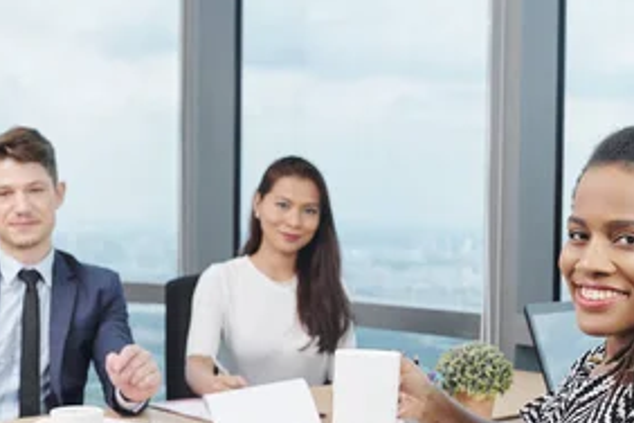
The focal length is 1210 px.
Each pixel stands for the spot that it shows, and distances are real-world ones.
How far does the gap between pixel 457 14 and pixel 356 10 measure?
0.51 meters

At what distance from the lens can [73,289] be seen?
290 centimetres

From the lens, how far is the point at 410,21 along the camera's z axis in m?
4.24

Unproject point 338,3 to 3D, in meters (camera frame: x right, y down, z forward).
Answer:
(0.08, -0.77, 4.52)

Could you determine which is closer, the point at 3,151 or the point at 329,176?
the point at 3,151

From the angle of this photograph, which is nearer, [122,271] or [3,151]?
[3,151]

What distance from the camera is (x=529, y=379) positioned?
333cm

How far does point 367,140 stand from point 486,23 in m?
0.72

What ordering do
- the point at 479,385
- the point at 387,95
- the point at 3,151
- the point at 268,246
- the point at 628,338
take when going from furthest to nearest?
1. the point at 387,95
2. the point at 268,246
3. the point at 3,151
4. the point at 479,385
5. the point at 628,338

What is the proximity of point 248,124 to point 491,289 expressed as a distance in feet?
4.94

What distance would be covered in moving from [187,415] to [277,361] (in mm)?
740

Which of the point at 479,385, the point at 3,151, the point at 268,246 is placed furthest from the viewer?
the point at 268,246

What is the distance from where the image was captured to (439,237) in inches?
162

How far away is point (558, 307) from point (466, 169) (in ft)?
3.70

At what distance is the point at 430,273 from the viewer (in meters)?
4.11

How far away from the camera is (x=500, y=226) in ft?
12.3

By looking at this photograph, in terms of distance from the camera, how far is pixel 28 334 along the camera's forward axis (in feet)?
9.22

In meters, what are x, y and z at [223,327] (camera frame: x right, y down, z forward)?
(-0.26, 0.33, 3.40)

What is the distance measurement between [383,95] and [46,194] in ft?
5.66

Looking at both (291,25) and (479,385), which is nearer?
(479,385)

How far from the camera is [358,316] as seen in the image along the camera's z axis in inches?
169

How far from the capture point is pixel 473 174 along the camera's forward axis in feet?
13.1

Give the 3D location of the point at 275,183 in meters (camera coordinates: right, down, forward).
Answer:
(-0.12, -0.08, 3.45)
